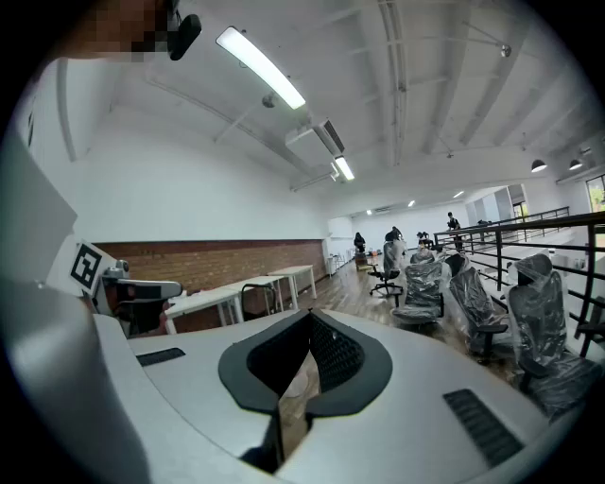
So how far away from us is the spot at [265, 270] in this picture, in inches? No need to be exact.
103 in
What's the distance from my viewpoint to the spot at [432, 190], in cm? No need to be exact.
318 cm
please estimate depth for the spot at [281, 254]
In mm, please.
3099 mm
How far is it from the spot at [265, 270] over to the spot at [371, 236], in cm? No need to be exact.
453 cm
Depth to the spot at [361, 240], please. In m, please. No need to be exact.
4.75 m
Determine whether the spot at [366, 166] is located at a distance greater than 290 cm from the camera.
Yes
